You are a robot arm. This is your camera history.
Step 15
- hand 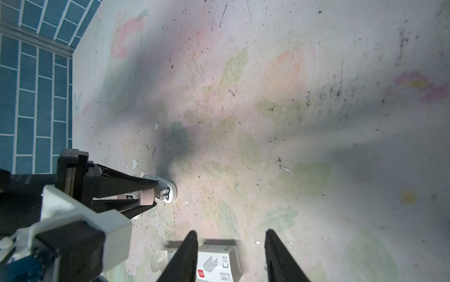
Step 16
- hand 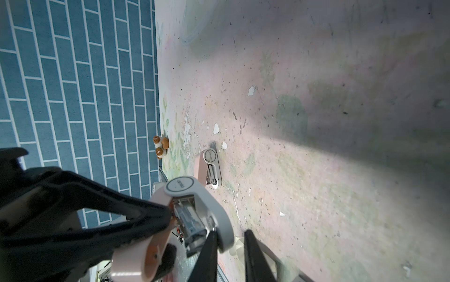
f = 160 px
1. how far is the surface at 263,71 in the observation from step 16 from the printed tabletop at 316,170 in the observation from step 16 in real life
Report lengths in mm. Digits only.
111
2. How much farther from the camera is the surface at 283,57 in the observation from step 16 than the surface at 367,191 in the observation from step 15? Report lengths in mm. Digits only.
37
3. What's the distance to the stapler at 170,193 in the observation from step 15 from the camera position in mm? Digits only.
235
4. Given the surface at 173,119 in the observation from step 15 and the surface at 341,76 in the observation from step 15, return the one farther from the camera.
surface at 173,119 in the observation from step 15
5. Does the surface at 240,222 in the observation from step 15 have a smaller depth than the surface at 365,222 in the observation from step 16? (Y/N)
N
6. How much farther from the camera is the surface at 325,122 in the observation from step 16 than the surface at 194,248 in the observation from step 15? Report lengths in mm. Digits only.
44
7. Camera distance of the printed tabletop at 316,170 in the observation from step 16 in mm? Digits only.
136
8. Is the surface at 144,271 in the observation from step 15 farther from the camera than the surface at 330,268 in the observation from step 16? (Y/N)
Y
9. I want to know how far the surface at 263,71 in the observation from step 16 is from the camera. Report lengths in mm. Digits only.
176
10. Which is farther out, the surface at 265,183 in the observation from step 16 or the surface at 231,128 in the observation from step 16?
surface at 231,128 in the observation from step 16
